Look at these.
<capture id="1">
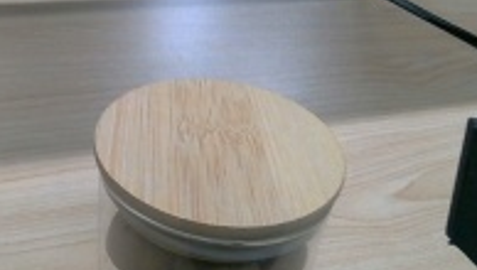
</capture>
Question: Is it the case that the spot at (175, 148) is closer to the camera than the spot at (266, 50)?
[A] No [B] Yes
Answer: [B] Yes

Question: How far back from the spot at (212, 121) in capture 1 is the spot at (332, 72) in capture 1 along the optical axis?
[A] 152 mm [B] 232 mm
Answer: [B] 232 mm

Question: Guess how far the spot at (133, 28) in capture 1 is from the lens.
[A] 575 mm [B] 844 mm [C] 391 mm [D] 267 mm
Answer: [C] 391 mm

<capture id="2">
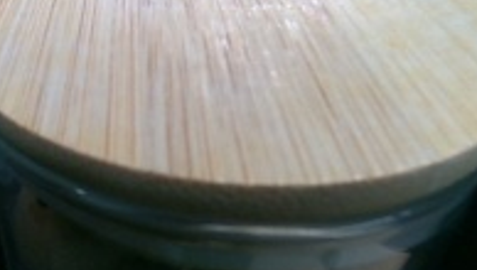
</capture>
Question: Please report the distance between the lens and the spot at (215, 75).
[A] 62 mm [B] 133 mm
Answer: [A] 62 mm

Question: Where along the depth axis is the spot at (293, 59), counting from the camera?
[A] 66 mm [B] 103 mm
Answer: [A] 66 mm

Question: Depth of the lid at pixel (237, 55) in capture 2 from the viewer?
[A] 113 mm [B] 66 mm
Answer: [B] 66 mm

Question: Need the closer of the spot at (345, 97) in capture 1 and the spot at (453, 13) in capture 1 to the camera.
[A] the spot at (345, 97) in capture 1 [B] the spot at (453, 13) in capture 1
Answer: [A] the spot at (345, 97) in capture 1

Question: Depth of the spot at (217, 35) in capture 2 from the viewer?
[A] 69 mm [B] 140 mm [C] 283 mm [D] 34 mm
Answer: [A] 69 mm

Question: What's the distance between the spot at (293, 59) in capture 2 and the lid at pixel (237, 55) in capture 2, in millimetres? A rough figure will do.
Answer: 7 mm

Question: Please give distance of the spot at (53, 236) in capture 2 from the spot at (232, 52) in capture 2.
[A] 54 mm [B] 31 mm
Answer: [B] 31 mm

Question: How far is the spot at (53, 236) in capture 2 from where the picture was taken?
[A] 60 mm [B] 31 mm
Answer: [A] 60 mm

